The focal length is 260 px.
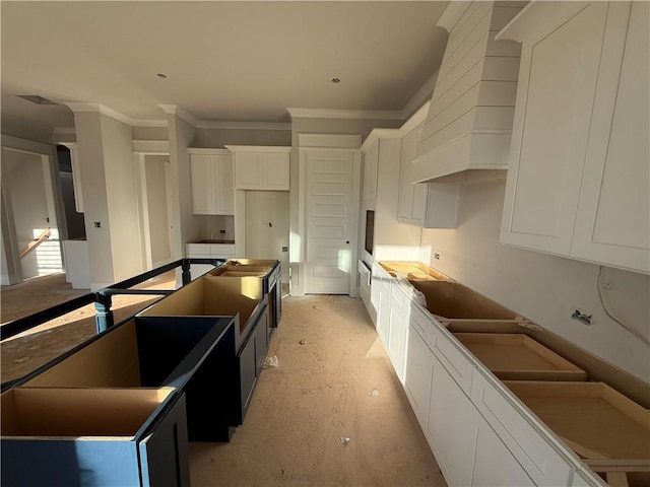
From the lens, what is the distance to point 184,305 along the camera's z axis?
216 centimetres

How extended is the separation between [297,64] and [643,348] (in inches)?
129

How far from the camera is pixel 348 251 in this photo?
4164mm

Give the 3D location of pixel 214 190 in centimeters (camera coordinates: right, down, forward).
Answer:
(-199, -96, 460)

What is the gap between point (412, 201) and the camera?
8.78 ft

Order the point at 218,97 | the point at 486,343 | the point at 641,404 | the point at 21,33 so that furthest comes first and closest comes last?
the point at 218,97
the point at 21,33
the point at 486,343
the point at 641,404

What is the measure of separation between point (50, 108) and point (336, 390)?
5979 millimetres

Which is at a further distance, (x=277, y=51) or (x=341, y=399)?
(x=277, y=51)

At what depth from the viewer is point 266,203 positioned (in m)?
4.77

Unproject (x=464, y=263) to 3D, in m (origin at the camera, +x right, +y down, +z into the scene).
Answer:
(1.25, 0.18, 2.29)

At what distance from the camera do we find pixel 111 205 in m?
4.26

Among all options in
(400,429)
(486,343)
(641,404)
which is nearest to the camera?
(641,404)

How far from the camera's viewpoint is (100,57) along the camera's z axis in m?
2.66

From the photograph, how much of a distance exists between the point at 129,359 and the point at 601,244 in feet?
7.52

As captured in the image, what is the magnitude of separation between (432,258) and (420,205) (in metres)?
0.74

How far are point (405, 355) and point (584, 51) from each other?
195 centimetres

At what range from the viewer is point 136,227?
486cm

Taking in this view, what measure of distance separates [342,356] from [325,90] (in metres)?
3.23

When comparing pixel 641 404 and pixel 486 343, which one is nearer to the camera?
pixel 641 404

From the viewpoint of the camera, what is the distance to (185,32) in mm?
2234

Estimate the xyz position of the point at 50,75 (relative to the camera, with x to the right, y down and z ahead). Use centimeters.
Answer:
(-328, -201, 305)

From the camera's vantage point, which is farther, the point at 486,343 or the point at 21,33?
the point at 21,33

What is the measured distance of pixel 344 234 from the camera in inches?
162
